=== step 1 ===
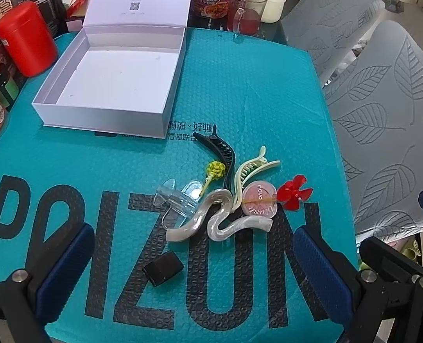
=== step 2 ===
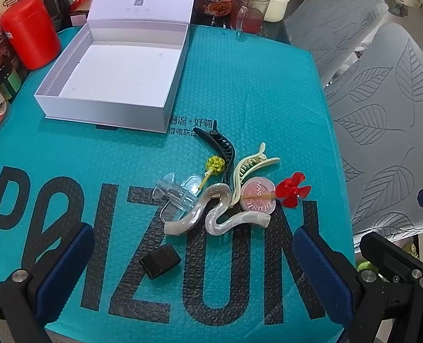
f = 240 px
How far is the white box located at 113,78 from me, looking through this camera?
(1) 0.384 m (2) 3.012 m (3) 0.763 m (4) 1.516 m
1
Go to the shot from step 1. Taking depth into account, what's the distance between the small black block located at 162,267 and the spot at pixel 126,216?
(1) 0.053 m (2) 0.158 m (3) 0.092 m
3
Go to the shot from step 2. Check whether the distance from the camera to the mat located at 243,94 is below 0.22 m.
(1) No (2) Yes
1
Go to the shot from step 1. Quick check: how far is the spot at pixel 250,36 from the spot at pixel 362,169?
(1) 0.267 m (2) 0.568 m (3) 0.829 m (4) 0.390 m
4
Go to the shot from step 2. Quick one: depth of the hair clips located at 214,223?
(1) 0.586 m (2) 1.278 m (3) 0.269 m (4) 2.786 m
3
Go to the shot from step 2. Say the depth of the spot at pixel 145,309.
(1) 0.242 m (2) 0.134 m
1
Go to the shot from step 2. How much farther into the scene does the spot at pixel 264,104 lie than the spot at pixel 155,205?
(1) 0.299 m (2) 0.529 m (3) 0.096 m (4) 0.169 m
3
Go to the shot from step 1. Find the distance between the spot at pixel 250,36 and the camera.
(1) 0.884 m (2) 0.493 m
2
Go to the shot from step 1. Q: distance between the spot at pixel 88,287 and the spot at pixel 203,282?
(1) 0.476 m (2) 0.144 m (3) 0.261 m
2
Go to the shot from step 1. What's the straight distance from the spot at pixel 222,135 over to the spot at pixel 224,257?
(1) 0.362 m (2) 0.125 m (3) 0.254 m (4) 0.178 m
4
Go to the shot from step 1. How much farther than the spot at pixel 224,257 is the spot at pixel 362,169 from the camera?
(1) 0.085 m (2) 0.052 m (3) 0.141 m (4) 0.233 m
3
